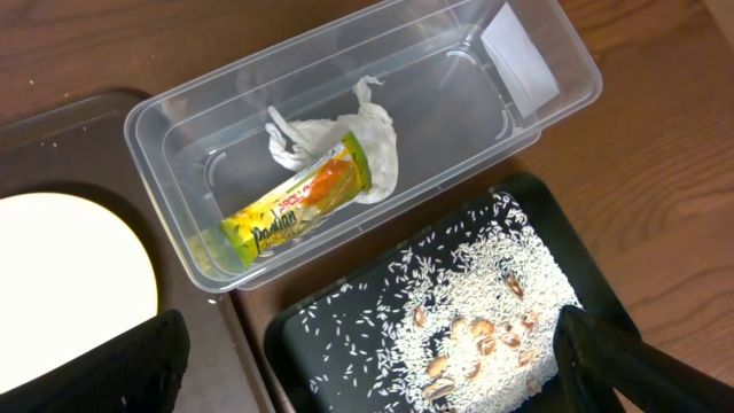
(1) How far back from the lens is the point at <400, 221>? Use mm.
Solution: 347 millimeters
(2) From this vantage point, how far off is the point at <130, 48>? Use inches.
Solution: 13.8 inches
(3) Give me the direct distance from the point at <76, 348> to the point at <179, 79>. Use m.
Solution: 0.246 meters
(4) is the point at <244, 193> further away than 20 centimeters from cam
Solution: yes
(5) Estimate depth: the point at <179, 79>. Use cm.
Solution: 34.9 centimeters
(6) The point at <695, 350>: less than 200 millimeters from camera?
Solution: no
